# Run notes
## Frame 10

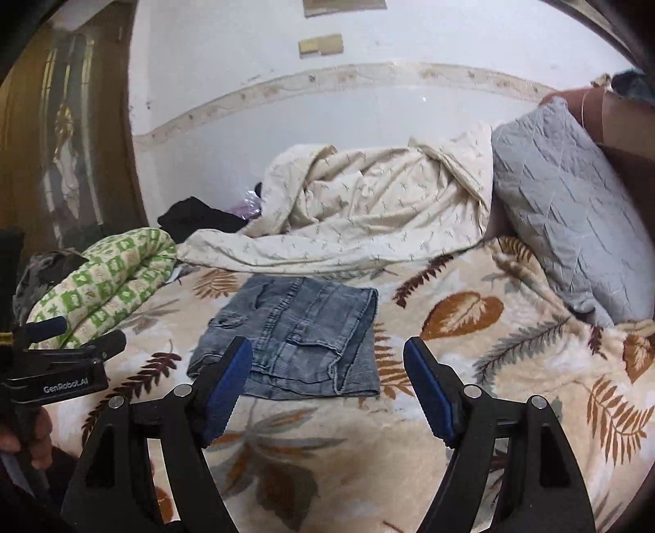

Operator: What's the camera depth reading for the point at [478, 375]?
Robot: ~0.243 metres
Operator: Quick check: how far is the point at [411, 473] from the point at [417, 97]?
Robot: ~0.975 metres
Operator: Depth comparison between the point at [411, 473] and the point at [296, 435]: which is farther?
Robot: the point at [296, 435]
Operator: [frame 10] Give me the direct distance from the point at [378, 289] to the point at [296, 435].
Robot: ~0.292 metres
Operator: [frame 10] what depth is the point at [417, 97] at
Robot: ~0.675 metres
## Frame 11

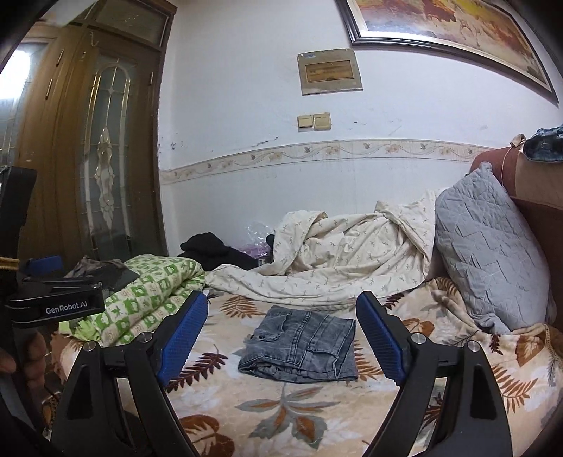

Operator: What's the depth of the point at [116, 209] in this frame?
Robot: ~0.985 metres
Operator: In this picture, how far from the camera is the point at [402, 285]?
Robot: ~0.603 metres
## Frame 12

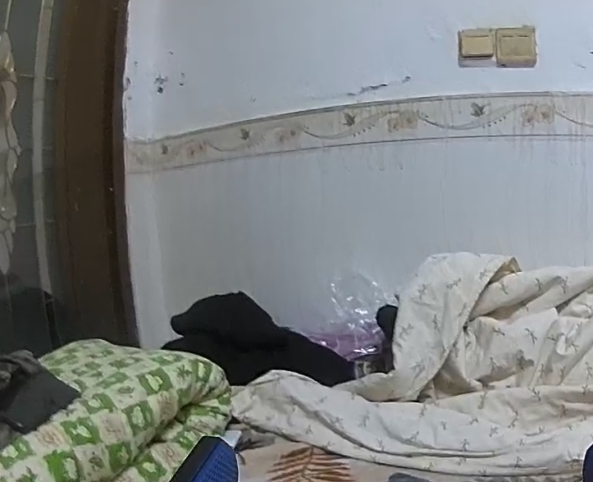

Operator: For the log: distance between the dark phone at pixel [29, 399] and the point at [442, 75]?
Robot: ~0.983 metres
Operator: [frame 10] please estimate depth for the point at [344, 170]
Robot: ~0.620 metres
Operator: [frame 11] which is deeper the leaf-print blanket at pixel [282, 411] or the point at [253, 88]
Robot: the point at [253, 88]
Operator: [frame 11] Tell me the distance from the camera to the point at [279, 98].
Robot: ~0.999 metres
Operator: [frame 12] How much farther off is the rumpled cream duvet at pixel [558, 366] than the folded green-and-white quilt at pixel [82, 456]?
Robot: ~0.174 metres
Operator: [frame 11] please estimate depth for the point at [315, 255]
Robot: ~0.764 metres
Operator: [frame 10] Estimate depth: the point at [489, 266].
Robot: ~0.465 metres
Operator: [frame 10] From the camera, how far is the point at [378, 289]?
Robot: ~0.439 metres
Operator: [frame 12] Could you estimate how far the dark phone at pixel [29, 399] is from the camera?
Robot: ~0.523 metres
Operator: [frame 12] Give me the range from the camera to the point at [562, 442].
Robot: ~0.555 metres
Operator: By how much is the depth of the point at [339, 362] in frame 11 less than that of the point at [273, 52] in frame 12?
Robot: 0.909 metres
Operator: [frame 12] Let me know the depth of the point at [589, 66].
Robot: ~0.875 metres
